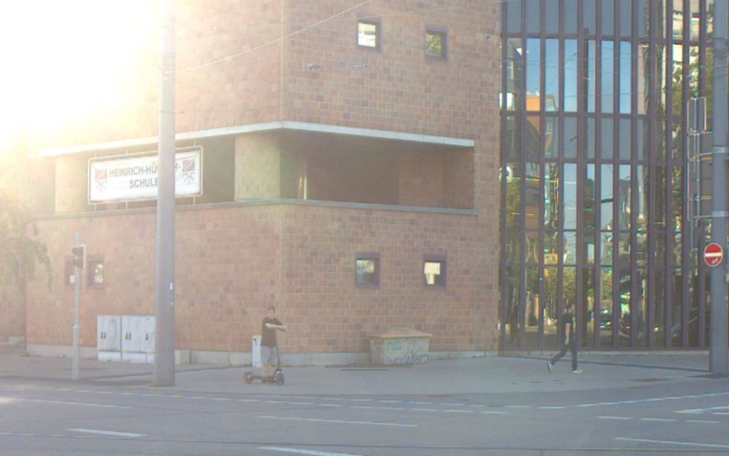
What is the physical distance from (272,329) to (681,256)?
17.2 metres

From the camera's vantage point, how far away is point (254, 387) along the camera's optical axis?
27.3 m

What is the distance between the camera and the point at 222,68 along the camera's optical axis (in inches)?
1448

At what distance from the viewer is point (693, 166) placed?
3458 centimetres

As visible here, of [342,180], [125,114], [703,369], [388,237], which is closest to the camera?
[703,369]

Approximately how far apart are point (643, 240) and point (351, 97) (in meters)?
13.7

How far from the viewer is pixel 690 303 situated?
40.3 meters

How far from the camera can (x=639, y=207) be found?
44.5m

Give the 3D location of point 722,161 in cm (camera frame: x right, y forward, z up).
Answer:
(964, 3330, 171)

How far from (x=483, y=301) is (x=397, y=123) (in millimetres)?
5994

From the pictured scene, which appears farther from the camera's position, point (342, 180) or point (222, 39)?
point (342, 180)

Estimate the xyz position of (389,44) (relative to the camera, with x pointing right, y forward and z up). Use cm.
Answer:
(77, 3728, 519)

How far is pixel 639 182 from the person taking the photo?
146ft

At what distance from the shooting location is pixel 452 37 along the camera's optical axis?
3851cm

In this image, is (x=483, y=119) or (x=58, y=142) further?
(x=58, y=142)

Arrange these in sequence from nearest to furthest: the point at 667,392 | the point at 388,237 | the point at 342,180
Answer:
the point at 667,392
the point at 388,237
the point at 342,180

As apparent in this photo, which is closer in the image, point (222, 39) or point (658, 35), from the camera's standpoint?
point (222, 39)

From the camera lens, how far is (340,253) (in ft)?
118

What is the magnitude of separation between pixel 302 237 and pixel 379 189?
21.1 feet

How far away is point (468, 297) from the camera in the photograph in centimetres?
3830

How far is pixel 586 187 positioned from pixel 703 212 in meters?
12.1

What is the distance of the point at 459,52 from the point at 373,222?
601cm

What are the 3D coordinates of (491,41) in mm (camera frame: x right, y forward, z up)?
(3990, 39257, 5564)
